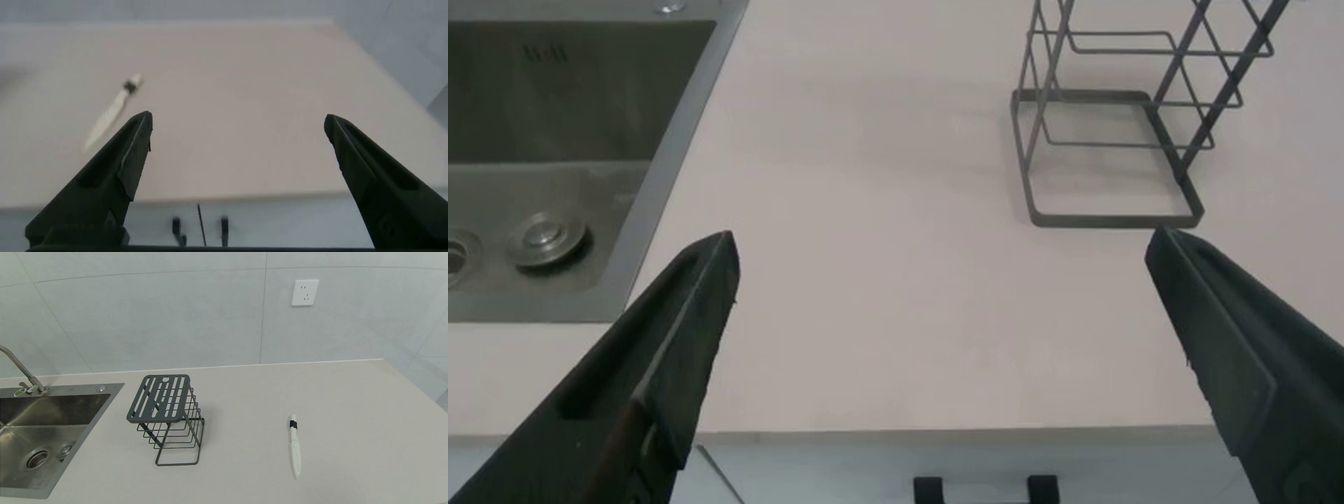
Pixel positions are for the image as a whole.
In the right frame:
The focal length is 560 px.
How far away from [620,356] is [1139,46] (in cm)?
61.3

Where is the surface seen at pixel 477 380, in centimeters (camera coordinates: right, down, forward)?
(-24.0, 7.4, 31.4)

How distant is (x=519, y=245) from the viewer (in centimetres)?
61.6

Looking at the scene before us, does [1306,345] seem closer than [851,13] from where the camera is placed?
Yes

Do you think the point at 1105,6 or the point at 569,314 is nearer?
the point at 569,314

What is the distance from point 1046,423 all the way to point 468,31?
707 millimetres

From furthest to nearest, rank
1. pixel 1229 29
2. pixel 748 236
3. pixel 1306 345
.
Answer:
pixel 1229 29, pixel 748 236, pixel 1306 345

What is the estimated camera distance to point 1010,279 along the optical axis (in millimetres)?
362

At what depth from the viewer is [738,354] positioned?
32.5 cm

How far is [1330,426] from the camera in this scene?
71 mm

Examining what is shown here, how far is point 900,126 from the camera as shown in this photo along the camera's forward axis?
1.551ft

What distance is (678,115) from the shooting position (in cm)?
48.0

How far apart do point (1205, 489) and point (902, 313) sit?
0.303 m

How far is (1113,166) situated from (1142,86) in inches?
5.37

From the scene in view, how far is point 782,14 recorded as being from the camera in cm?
60.9

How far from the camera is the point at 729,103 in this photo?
494 millimetres

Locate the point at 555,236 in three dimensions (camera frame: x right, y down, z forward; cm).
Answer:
(-38.1, -1.7, 62.1)

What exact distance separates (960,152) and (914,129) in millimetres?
48

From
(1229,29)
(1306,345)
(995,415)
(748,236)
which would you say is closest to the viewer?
(1306,345)

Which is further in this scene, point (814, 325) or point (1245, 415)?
point (814, 325)

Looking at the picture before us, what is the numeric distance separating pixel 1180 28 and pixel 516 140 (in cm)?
79.4

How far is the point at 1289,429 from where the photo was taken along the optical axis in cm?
7.9

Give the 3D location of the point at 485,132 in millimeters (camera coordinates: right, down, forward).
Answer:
(-504, -147, 686)
